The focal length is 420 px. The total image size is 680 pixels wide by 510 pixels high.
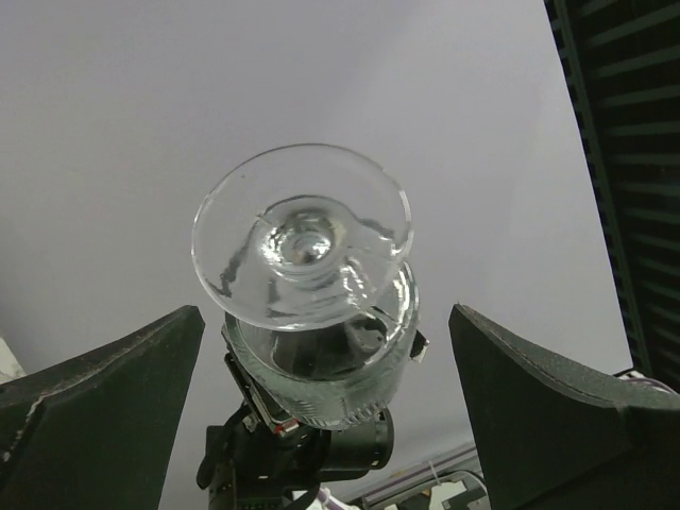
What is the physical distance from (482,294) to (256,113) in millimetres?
465

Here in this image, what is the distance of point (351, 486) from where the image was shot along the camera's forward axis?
77.7 centimetres

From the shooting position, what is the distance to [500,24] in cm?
60.0

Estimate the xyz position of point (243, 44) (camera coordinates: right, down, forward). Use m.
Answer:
(-0.143, -0.310, 0.593)

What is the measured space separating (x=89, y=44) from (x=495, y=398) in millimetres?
710

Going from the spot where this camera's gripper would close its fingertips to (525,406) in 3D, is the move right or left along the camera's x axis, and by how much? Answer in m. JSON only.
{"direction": "right", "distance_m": 0.045}

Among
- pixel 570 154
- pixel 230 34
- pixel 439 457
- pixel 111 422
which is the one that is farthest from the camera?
pixel 439 457

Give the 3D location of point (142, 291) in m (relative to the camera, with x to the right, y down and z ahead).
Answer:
(-0.323, 0.051, 0.667)

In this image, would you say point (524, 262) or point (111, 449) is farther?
point (524, 262)

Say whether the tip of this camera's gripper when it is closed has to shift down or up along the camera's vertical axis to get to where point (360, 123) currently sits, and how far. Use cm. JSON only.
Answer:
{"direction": "up", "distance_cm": 22.3}

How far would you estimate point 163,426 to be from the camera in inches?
4.60

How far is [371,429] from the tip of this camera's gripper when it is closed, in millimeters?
212

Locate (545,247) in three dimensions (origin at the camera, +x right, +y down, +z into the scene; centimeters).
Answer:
(33.5, -2.2, 68.6)

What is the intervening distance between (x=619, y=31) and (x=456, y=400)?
2349 mm

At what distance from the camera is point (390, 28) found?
594 millimetres

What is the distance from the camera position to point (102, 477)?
0.288 ft

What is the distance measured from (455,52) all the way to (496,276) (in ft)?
1.167

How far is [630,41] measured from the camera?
210.8cm

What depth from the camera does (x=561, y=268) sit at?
69.7cm

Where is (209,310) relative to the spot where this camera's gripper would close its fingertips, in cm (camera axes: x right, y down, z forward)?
(-21.2, 6.4, 53.3)

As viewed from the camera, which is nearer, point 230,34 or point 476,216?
point 230,34

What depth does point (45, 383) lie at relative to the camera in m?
0.079

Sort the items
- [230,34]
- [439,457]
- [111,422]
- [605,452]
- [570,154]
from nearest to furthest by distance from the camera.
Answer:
[605,452], [111,422], [230,34], [570,154], [439,457]

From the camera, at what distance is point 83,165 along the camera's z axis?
2.028ft

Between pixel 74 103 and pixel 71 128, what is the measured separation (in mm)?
35

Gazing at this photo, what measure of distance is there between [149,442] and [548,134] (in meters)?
0.692

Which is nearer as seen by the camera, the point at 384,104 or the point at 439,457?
the point at 384,104
